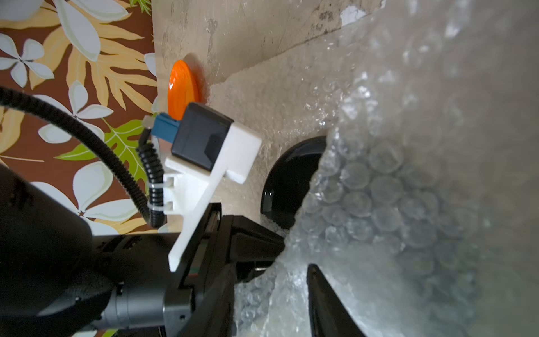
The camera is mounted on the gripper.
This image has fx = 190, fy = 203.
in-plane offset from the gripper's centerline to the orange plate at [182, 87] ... Left by 157 millimetres / up by 57 millimetres.
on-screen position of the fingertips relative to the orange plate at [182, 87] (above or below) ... Below.
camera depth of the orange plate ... 341 millimetres.
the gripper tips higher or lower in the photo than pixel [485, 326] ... Higher.
